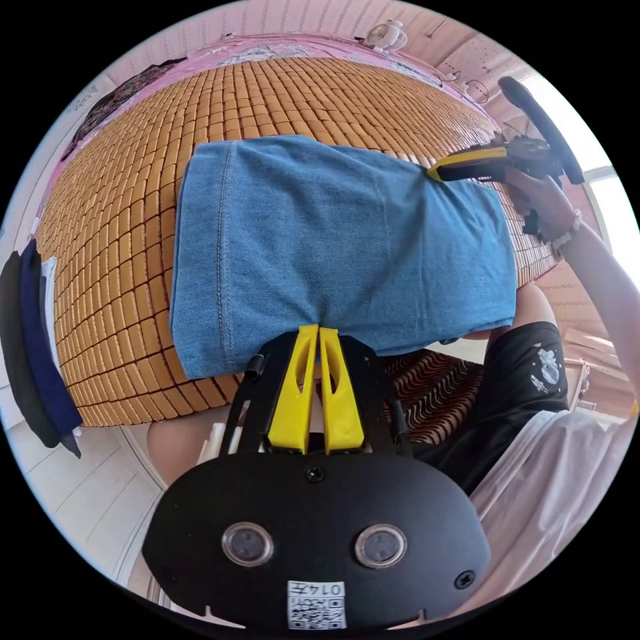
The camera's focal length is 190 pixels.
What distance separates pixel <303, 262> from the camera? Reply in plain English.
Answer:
It's 15.2 centimetres away.
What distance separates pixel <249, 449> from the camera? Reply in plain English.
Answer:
It's 5.5 centimetres away.
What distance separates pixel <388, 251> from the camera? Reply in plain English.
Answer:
It's 17.6 centimetres away.
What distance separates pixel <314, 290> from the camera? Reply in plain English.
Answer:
It's 15.8 centimetres away.
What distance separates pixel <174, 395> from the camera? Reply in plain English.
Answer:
It's 15.9 centimetres away.
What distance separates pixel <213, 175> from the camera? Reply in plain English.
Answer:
It's 11.5 centimetres away.
